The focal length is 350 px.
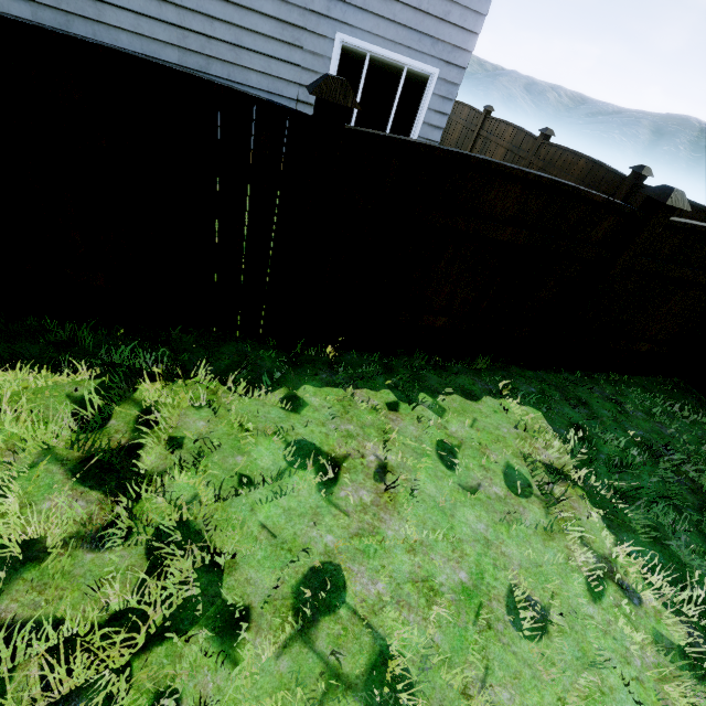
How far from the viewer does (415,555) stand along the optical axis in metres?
2.41

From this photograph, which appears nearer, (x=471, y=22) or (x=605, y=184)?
(x=471, y=22)

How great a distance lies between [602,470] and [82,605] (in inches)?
165

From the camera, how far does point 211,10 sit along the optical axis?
5.59 meters

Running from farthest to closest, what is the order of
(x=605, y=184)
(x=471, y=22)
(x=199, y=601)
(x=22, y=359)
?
(x=605, y=184) → (x=471, y=22) → (x=22, y=359) → (x=199, y=601)

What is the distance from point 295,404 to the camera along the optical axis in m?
3.10

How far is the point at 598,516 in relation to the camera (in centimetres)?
307

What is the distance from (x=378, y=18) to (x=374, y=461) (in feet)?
23.8

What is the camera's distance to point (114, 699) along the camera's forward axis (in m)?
1.53

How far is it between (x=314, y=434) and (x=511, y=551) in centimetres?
172

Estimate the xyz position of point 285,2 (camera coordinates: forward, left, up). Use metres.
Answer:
(5.67, 1.09, 5.63)

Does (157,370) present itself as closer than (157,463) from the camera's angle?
No

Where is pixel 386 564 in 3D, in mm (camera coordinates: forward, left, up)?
(2318, -221, -1387)

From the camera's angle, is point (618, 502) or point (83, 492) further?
point (618, 502)

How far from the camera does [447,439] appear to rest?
10.7ft

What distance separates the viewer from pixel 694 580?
2.83 m

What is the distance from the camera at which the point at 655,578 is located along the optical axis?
8.96 feet

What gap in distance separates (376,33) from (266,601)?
810 centimetres

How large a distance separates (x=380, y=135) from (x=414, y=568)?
2956mm

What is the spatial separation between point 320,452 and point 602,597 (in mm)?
2288

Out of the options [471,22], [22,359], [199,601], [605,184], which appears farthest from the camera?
[605,184]

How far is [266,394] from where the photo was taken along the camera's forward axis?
310 cm

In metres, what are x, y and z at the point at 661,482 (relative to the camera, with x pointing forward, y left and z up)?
(3.61, -3.15, -1.33)
